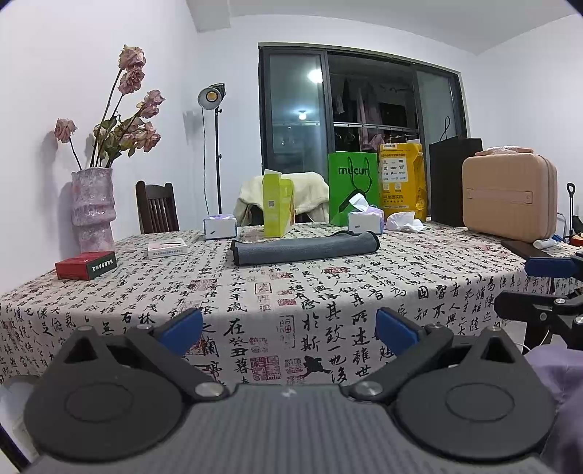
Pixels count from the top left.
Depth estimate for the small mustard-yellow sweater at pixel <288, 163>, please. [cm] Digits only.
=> Not in view.
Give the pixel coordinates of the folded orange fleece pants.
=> Not found.
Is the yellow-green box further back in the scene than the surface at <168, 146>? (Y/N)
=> N.
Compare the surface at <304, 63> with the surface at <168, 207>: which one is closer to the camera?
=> surface at <168, 207>
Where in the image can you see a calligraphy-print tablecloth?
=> <328, 292>
